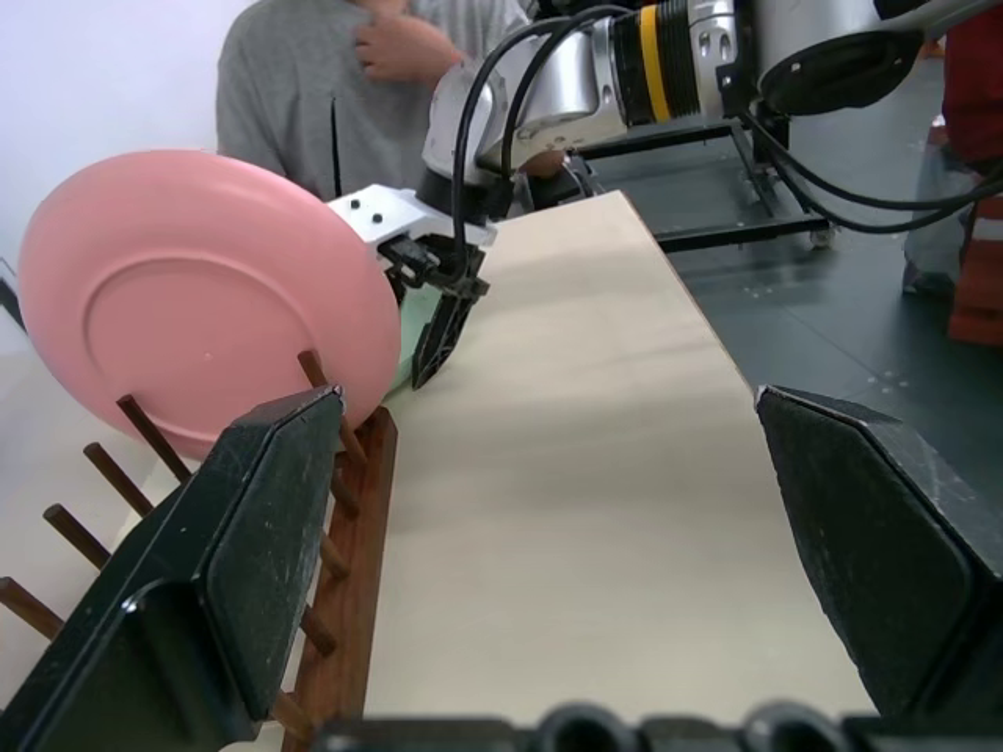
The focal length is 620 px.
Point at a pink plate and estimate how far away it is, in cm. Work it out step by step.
Position in the image: (182, 273)
Endpoints: (30, 333), (377, 261)
Apparent size = √((377 − 30)² + (333 − 261)²) = 354 px
True size ≈ 17.9 cm
Distance from the camera = focal length × true size ÷ apparent size = 620 × 17.9 ÷ 354 = 31.4 cm
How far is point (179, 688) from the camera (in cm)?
6.1
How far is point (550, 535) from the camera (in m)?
0.302
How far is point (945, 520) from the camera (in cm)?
6.2
